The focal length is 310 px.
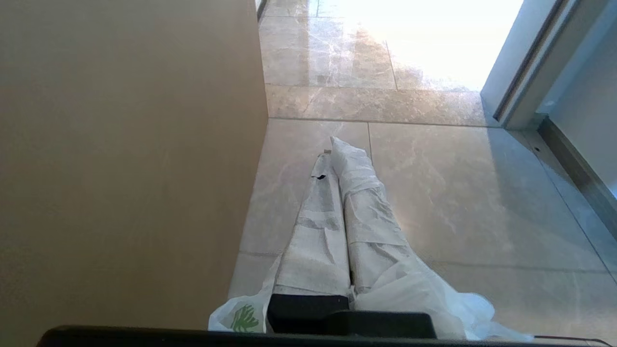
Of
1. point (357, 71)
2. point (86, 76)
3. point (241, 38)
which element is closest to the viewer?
point (86, 76)

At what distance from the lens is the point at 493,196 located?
3.316 ft

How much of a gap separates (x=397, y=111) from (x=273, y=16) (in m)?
1.20

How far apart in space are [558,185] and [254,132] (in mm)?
1040

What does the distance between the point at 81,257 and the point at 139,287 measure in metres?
0.12

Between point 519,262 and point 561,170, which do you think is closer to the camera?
point 519,262

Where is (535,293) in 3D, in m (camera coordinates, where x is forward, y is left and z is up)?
(0.797, -0.586, -0.299)

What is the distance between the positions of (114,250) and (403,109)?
1225 millimetres

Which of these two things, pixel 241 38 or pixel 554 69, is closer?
pixel 241 38

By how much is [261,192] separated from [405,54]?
1171 millimetres

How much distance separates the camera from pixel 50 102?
0.25 meters

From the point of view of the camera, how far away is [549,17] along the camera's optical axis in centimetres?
99.4

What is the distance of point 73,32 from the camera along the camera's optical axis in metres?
0.27

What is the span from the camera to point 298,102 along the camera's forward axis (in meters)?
1.36

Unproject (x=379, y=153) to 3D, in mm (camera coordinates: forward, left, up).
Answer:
(1149, -261, 91)

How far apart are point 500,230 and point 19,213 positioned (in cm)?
105.9

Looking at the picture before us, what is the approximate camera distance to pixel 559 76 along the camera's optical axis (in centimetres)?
108.8

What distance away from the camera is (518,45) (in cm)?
114.2

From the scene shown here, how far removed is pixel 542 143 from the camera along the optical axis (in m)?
1.19

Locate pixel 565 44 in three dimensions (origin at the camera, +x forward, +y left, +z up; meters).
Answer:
(0.995, -0.827, 0.428)

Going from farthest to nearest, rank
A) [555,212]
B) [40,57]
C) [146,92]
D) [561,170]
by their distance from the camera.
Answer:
[561,170]
[555,212]
[146,92]
[40,57]

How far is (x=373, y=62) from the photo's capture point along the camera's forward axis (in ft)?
5.28

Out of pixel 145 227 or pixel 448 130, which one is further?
pixel 448 130
